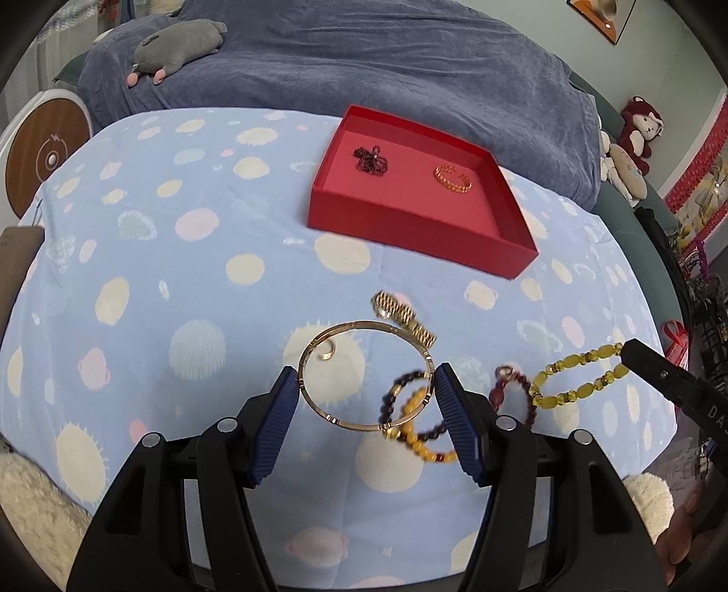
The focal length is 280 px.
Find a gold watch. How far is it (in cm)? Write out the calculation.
Position in the image: (403, 317)
Opposite edges: (373, 296), (436, 339)
Size in the image = √((436 − 373)² + (339 − 296)²) = 76 px
Actual size ≈ 6.5 cm
Distance = focal length × actual size ÷ size in the image = 280 × 6.5 ÷ 76 = 23.9 cm
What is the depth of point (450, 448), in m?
0.184
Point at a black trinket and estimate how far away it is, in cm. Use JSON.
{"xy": [371, 160], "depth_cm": 34.2}
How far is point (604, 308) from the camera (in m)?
0.336
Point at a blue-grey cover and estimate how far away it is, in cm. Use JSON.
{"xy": [364, 68], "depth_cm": 78.7}
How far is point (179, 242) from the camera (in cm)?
22.0
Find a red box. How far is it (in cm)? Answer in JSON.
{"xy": [410, 228], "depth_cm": 25.3}
